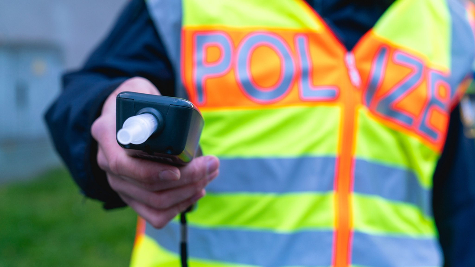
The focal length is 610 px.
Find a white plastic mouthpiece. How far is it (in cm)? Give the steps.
Pixel: (137, 129)
Edge pixels: (117, 140), (156, 118)
Apparent size = sqrt((156 - 117)^2 + (140 - 118)^2) = 45 px
True size ≈ 3.4 cm
Depth = focal length * true size / apparent size = 610 * 3.4 / 45 = 46.1 cm
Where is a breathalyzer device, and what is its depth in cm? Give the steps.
Pixel: (158, 127)
Edge pixels: (116, 112), (199, 141)
Apparent size = sqrt((199 - 116)^2 + (141 - 112)^2) = 88 px
True size ≈ 6.8 cm
Depth = focal length * true size / apparent size = 610 * 6.8 / 88 = 47.1 cm
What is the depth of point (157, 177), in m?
0.516
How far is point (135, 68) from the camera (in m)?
0.696
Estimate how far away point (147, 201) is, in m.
0.552
